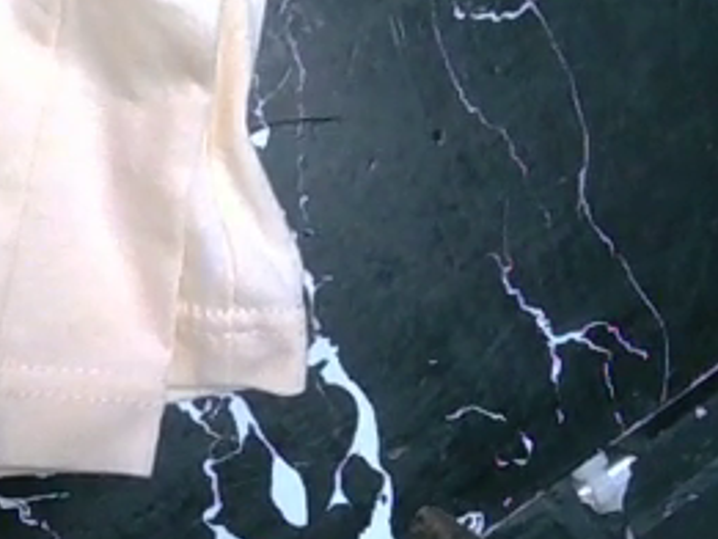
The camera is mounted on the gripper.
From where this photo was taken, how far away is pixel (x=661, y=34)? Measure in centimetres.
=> It's about 23.9 cm away.
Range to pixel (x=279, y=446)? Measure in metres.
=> Around 0.217 m.
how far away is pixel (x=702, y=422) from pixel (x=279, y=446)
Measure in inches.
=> 4.0 in or so.
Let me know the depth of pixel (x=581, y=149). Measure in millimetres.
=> I'd say 236 mm.
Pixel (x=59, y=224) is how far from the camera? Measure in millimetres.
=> The camera is 180 mm from pixel (x=59, y=224).
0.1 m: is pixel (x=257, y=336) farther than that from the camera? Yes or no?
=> yes
